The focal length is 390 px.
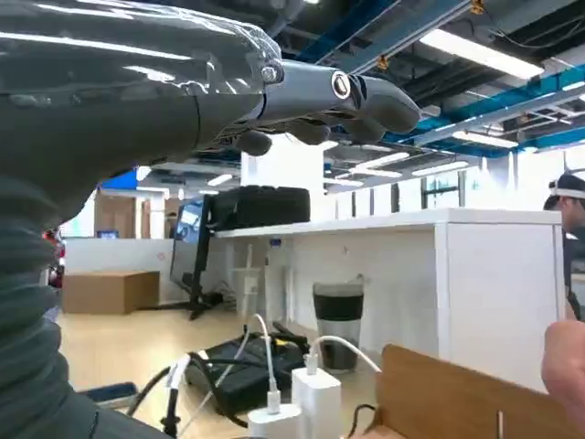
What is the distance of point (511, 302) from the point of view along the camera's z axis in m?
0.410

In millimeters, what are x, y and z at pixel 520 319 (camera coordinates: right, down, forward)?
(252, 111, 413)

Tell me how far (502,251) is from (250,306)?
85.2 cm

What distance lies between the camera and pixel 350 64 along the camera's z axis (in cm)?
353.3

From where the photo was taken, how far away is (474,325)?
0.386m

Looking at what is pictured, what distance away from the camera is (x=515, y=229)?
1.388 feet

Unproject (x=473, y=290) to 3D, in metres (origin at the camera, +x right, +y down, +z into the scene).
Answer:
(0.186, 0.073, 0.389)

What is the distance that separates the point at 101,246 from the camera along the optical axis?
1437 millimetres

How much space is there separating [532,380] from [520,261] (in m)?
0.132

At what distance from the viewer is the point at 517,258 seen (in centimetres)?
42.0

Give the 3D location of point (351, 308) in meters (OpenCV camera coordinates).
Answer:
(0.098, 0.146, 0.639)

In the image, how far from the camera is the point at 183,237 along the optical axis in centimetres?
142.9

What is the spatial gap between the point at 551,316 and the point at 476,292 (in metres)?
0.126

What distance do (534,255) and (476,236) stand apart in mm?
96

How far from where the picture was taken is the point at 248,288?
3.827ft

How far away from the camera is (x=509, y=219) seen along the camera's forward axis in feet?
1.379
